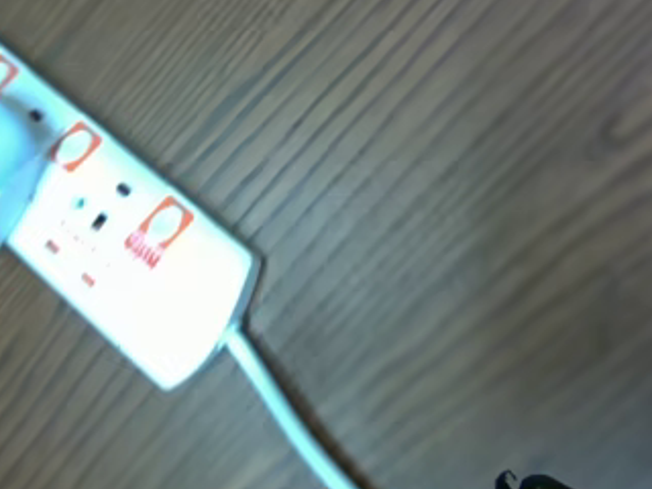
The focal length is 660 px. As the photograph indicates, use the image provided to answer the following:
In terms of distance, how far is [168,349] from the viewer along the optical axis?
26.7cm

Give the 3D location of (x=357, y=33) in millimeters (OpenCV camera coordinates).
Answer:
(12, -89, 290)

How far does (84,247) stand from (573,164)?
0.652 feet

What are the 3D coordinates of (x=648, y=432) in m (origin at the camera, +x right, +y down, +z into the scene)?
(0.118, 0.071, 0.273)

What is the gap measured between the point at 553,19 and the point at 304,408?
0.605 ft

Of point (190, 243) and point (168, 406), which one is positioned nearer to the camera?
point (190, 243)

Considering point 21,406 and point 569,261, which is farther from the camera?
point 21,406

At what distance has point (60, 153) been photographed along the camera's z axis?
10.82 inches

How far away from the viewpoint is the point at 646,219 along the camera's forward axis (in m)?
0.275

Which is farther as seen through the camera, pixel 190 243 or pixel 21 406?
pixel 21 406

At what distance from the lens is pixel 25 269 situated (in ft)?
0.987

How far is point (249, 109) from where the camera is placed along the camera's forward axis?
0.293 metres

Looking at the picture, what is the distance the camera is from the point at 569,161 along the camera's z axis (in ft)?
0.914

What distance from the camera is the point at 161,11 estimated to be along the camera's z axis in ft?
0.982

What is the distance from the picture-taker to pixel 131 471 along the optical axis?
29.1 centimetres

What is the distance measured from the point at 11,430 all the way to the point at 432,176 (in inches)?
8.97

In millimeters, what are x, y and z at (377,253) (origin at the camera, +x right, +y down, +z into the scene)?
(20, 4, 284)

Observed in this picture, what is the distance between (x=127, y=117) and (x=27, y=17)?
7.6 cm

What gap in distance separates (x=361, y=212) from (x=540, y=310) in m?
0.079

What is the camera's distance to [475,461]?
0.909ft

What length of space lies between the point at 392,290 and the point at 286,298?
1.74 inches
